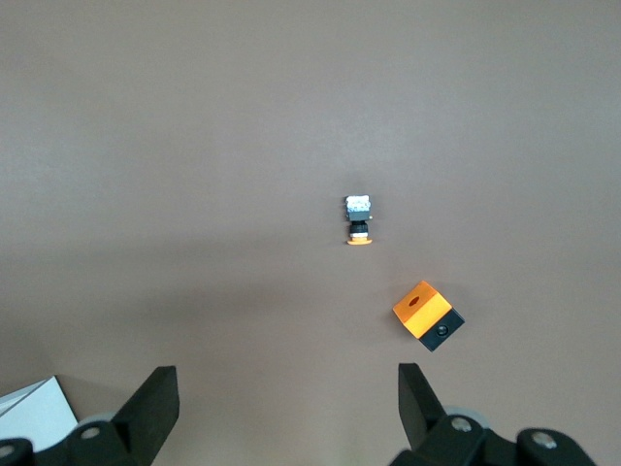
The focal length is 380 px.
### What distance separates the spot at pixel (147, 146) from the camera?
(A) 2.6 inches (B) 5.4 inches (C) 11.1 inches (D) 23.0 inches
D

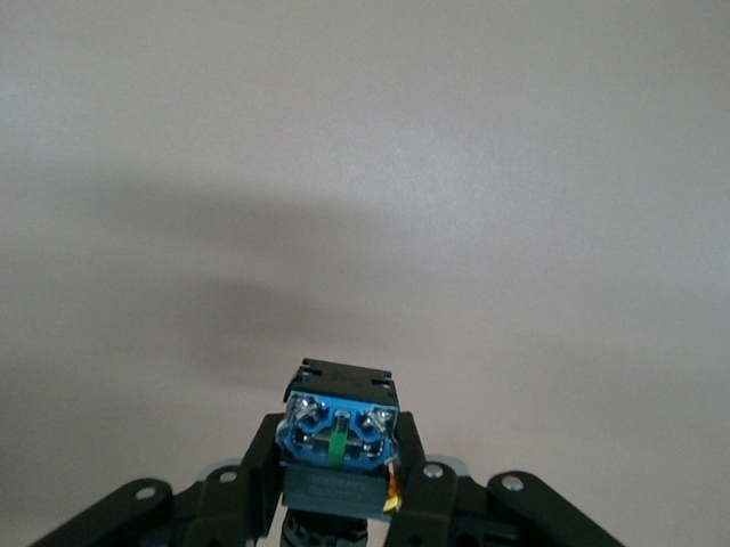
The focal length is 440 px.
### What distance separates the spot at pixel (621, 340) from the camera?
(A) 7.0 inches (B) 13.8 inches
B

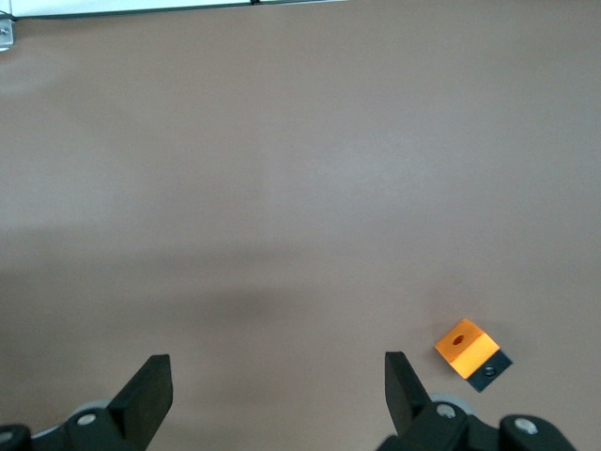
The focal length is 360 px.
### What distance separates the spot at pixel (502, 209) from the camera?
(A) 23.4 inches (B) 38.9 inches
A

